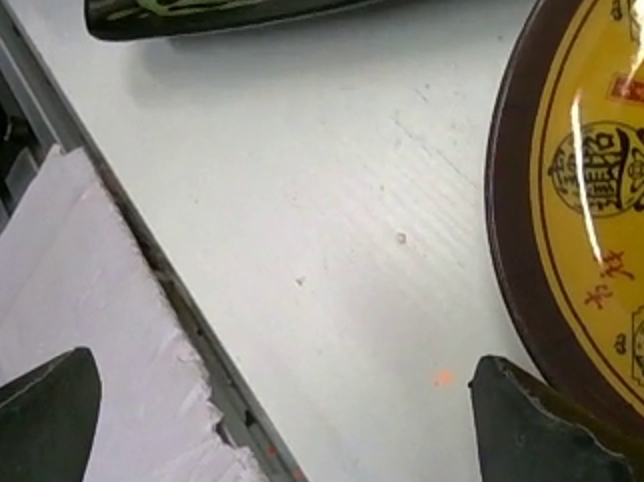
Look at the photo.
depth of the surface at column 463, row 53 Estimated at 8.5 inches.
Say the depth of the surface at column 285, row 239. I'd estimate 9.7 inches.
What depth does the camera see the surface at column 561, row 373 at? The surface at column 561, row 373 sits about 6.6 inches away.
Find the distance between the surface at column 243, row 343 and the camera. Approximately 9.8 inches.
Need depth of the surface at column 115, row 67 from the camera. Estimated at 12.9 inches.
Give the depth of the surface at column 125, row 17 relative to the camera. Its depth is about 11.0 inches.
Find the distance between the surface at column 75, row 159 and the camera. Estimated at 13.1 inches.
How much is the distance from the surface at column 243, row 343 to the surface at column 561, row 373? Roughly 4.4 inches in a straight line.
